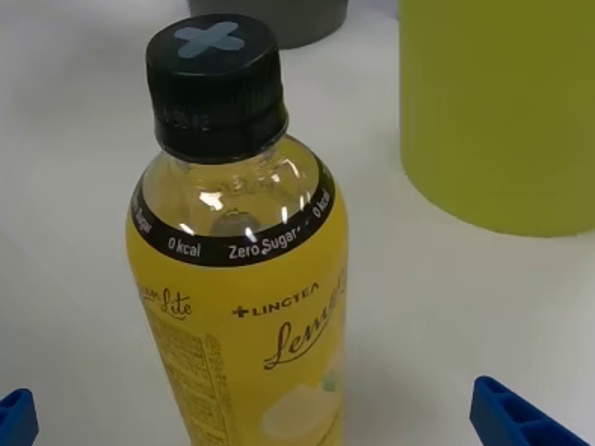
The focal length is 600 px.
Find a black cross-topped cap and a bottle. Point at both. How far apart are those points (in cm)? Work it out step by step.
Black cross-topped cap: at (203, 88), depth ~ 12.3 cm
Bottle: at (239, 256), depth ~ 14.2 cm
Offset in the image plane ~ 3.6 cm
Depth offset = 14.2 - 12.3 = 1.9 cm
Distance = sqrt(offset in the image plane**2 + depth offset**2) = sqrt(3.6**2 + 1.9**2) = 4.1 cm
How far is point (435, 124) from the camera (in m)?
0.349
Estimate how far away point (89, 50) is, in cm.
58.5
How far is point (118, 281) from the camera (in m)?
0.361
